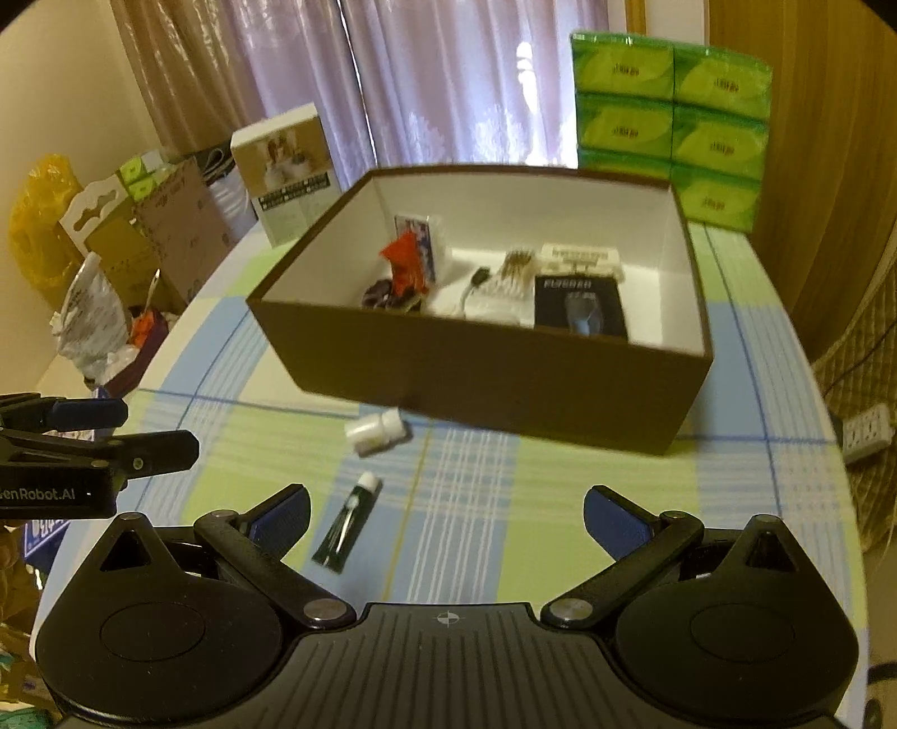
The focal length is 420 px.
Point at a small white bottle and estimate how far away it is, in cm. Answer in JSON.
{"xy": [376, 430], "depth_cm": 33.7}
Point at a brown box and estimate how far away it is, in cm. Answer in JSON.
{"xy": [482, 376], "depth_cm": 28.9}
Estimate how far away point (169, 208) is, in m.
0.977
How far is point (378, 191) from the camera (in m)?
0.464
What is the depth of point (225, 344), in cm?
47.2
